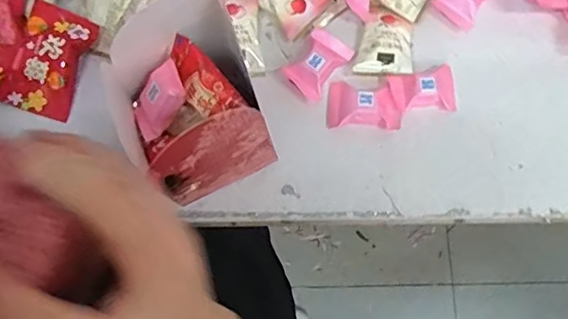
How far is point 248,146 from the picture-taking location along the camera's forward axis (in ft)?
1.06

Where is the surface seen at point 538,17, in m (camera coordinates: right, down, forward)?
(0.206, -0.115, 0.418)

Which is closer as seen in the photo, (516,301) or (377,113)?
(377,113)

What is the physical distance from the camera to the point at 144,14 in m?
0.29

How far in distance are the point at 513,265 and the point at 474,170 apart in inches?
29.49

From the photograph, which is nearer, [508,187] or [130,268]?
[130,268]

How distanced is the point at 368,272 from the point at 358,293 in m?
0.05

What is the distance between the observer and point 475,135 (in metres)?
0.39

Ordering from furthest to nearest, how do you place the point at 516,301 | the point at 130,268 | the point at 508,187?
the point at 516,301 > the point at 508,187 > the point at 130,268

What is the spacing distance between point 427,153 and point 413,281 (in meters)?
0.72

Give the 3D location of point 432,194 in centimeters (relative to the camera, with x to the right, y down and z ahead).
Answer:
(10.8, 2.5, 37.9)

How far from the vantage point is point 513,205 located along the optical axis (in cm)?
37.6

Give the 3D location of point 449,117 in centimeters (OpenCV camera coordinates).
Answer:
(12.6, -3.2, 39.7)

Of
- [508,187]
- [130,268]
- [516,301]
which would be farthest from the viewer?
[516,301]

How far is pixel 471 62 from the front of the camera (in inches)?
16.06

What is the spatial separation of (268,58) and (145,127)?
0.409ft

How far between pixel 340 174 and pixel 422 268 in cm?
74.6

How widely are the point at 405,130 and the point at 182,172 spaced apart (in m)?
0.18

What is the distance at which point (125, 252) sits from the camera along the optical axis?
19.1cm

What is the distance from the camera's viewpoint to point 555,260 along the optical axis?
102.3 cm

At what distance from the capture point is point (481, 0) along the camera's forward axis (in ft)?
1.34

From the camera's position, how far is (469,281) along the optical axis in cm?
104.3
